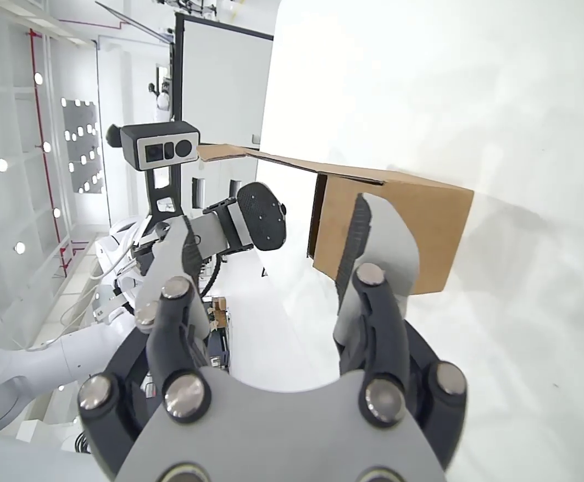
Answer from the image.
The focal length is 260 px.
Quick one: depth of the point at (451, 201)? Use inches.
6.7 in
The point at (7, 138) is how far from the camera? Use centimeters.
390.0 cm
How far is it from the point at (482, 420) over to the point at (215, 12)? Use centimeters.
584.5 cm
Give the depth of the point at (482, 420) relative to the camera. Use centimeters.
17.3 cm
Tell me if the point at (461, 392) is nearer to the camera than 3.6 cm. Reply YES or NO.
NO
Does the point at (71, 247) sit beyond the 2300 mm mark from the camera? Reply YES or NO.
YES
